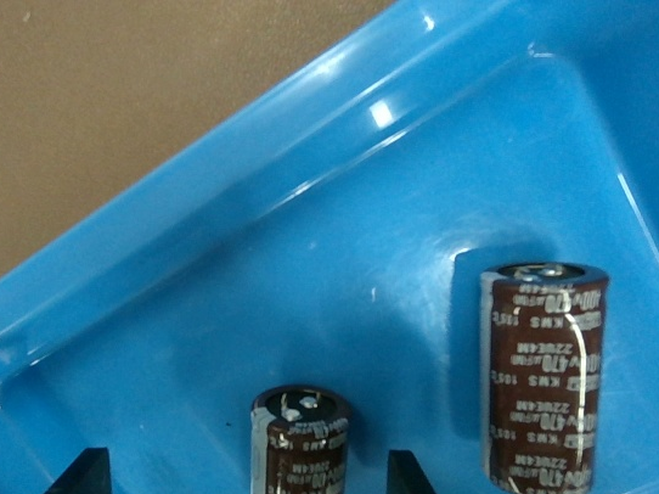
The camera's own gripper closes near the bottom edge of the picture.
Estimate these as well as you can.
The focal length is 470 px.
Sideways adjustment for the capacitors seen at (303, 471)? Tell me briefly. For the capacitors seen at (303, 471): 0.7 inches to the right.
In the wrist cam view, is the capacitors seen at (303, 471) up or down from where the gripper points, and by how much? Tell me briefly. You need 0.6 inches up.
